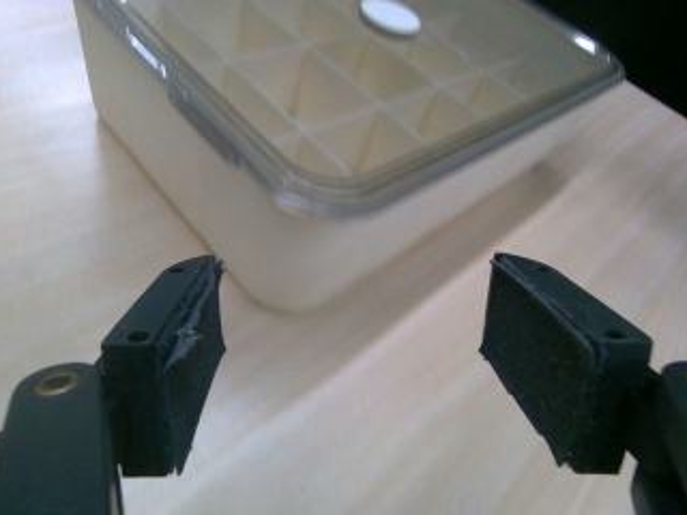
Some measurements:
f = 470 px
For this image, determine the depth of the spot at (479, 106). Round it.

I'd say 30 centimeters.

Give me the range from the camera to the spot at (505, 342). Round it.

The depth is 10 centimeters.

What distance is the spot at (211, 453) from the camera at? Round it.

Depth: 17 centimeters.

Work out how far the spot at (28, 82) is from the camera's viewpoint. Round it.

The camera is 26 centimeters from the spot at (28, 82).

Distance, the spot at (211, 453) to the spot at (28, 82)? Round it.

Somewhere around 24 centimeters.

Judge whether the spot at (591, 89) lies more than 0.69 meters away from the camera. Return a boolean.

false

